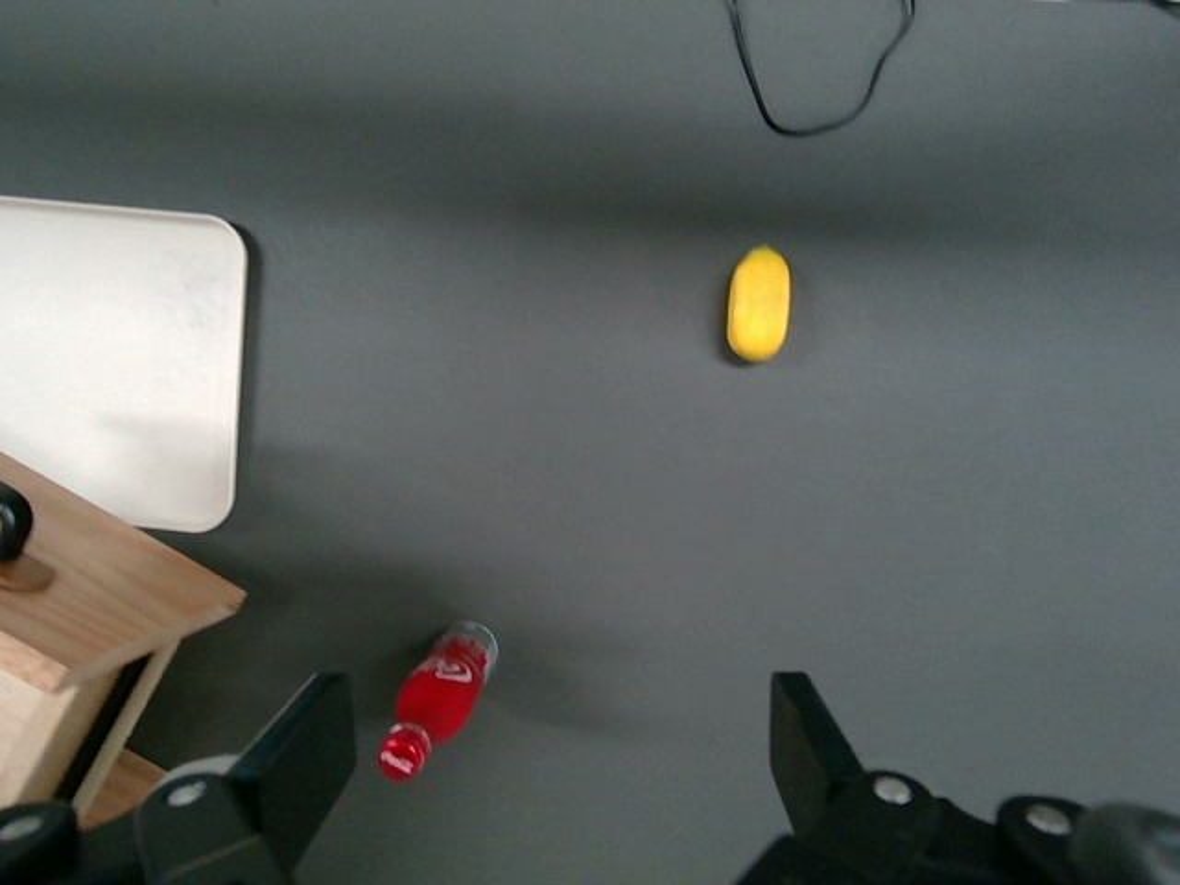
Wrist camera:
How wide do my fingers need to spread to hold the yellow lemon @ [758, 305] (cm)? 5.1
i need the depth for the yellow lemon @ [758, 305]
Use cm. 54.7
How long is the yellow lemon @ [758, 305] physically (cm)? 9.2
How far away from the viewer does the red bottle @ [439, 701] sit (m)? 0.489
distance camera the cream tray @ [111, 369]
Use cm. 61.0
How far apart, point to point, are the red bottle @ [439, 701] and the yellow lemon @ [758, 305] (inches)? 14.7
